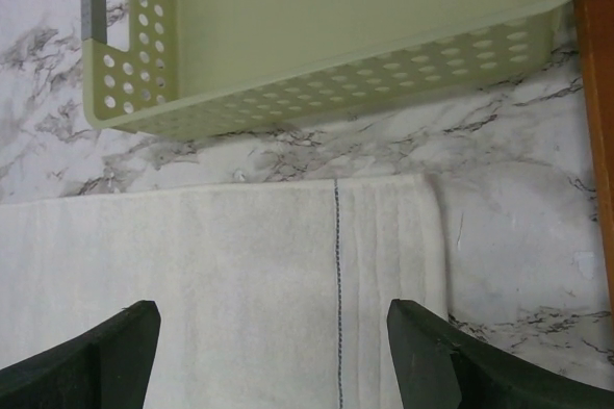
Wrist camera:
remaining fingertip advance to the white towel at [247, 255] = 5.4 inches.
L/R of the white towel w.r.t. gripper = Left.
